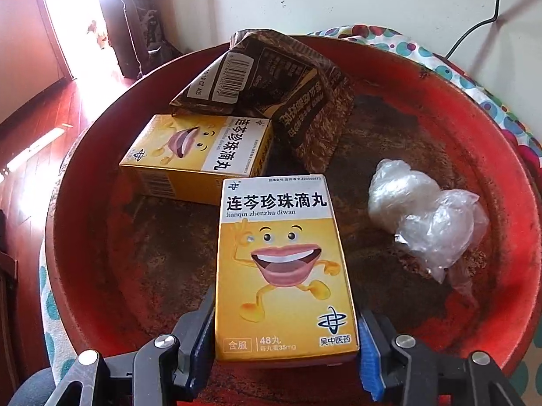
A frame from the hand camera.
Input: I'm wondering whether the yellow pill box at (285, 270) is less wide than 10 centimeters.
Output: yes
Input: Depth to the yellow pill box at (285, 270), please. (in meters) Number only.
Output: 0.103
